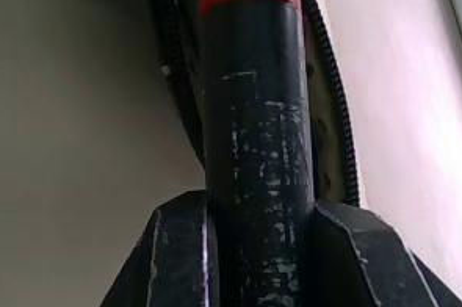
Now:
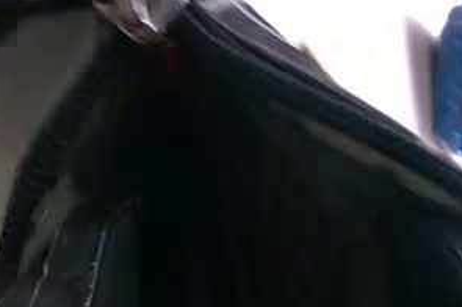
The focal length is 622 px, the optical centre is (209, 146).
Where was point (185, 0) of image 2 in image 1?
out of view
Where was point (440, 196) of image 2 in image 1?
on the gripper
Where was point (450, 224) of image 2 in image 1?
on the gripper
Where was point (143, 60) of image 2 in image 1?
out of view
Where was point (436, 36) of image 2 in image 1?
out of view
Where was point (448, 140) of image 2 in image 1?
out of view
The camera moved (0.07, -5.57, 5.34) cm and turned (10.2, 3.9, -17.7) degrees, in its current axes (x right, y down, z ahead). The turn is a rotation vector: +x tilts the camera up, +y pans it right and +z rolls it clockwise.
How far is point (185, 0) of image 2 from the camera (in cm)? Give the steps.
In image 1: out of view, so can't triangulate
Depth ≈ 8.8 cm
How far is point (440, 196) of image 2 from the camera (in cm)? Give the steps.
In image 1: it moves with the camera, so can't triangulate
Depth ≈ 7.5 cm
